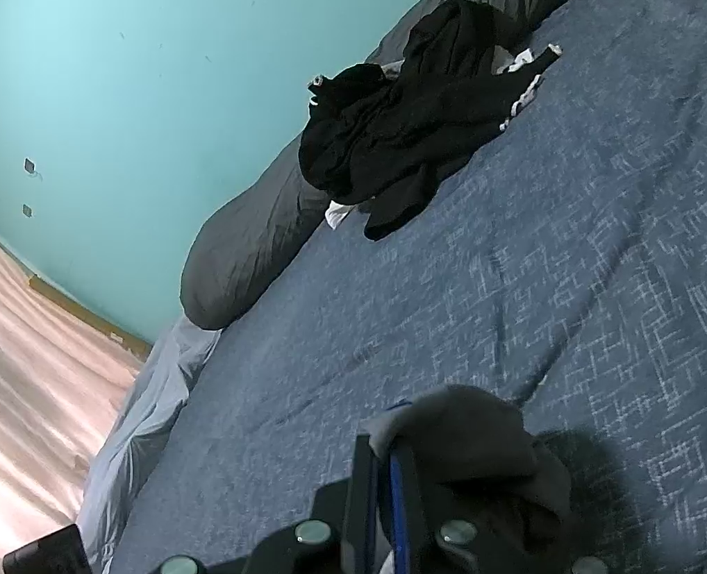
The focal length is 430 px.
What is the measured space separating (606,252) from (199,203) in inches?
56.10

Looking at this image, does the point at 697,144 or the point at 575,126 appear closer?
the point at 697,144

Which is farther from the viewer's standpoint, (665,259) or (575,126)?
(575,126)

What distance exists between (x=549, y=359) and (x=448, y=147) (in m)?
0.40

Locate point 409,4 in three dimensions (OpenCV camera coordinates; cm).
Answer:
(12.7, -72.4, 90.4)

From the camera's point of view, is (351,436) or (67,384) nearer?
(351,436)

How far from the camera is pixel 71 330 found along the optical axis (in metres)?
1.82

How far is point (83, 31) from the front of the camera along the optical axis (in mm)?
1060

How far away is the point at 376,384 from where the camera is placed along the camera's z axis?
0.34 metres

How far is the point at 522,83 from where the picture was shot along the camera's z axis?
0.49m

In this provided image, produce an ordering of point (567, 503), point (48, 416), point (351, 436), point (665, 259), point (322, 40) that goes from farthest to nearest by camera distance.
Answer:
point (48, 416)
point (322, 40)
point (351, 436)
point (665, 259)
point (567, 503)

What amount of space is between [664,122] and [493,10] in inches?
21.53

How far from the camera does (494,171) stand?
0.42 meters

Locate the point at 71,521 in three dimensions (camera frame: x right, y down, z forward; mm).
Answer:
(-1229, 941, 1318)

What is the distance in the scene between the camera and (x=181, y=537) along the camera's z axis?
0.51m

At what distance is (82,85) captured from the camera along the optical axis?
119.6 centimetres

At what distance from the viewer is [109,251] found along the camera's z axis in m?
1.66

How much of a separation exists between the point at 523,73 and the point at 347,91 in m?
0.33

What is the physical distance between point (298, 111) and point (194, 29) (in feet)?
1.42

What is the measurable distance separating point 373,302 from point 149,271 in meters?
1.51

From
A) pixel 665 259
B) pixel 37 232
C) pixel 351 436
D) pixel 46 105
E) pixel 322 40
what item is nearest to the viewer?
pixel 665 259

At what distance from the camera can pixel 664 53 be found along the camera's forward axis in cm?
26.3

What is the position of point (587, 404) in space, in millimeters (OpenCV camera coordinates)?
(106, 51, 167)
